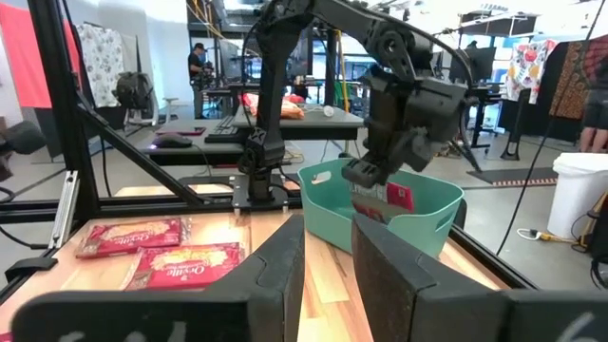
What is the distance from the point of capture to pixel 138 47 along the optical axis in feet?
15.694

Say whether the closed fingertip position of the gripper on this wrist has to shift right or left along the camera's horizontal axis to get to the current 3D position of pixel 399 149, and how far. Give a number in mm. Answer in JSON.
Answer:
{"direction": "right", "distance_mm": 140}

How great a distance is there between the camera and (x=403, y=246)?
0.258 ft

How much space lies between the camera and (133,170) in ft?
9.596

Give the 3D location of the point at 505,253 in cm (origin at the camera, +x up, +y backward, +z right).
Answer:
(-52.4, -200.0, 134.4)

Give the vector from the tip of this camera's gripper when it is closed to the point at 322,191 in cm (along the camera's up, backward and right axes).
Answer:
(-1.9, -53.1, 3.4)

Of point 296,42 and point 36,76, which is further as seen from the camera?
point 36,76

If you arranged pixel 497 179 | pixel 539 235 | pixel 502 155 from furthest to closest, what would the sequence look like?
1. pixel 502 155
2. pixel 497 179
3. pixel 539 235

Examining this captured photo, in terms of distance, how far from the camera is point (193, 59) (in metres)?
4.545

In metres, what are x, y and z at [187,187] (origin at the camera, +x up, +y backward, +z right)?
(-0.032, -0.679, -0.251)

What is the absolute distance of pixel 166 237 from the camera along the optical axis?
0.552 metres

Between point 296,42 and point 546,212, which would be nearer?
point 296,42

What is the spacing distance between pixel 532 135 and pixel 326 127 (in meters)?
5.239

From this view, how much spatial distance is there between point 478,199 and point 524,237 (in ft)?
2.094

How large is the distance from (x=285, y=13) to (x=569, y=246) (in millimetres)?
2556

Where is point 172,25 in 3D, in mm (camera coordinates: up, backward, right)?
(2356, -4849, -2047)

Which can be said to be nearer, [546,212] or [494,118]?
[546,212]

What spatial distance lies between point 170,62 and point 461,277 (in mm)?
5661

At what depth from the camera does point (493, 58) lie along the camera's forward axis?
4072mm

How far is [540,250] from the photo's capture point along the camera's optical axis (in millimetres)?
2028

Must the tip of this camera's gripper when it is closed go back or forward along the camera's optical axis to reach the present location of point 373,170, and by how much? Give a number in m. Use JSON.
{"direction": "forward", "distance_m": 0.374}

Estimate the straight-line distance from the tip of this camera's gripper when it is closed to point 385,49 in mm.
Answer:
364

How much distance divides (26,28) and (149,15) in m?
1.775

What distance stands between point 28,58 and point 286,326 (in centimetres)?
474.7

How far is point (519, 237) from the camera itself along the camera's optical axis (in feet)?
7.225

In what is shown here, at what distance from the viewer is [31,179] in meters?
3.009

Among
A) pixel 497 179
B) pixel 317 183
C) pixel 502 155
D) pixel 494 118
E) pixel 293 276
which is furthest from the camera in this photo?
pixel 494 118
